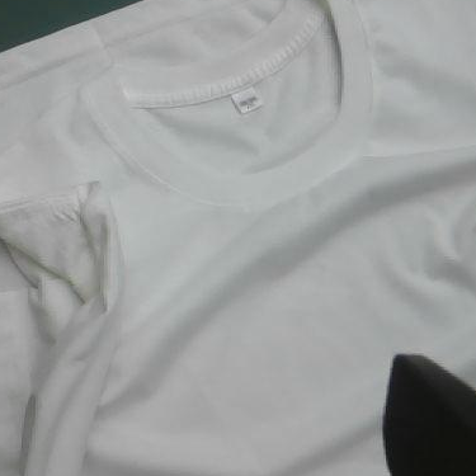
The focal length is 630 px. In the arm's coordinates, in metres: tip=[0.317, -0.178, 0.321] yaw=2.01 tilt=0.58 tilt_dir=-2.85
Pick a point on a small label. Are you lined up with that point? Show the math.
Small label: at (250, 99)
Spot straight below the gripper: (150, 379)
Offset right in the picture ≈ 0.065 m
Offset up in the picture ≈ 0.168 m
Picture right, in the arm's axes = (cos(yaw), sin(yaw)) = (cos(2.01), sin(2.01)) = (-0.425, 0.905)
Picture up, in the arm's axes = (-sin(yaw), cos(yaw)) = (-0.905, -0.425)
Move = offset right * picture right + offset up * picture up = 0.065 * (-0.425, 0.905) + 0.168 * (-0.905, -0.425) = (-0.180, -0.013) m
New position = tip + move = (0.317, -0.178) + (-0.180, -0.013) = (0.137, -0.191) m
Distance to move = sqrt((-0.180)^2 + (-0.013)^2) = 0.180 m
Lined up (within 0.02 m)? 0.180 >= 0.02, so no
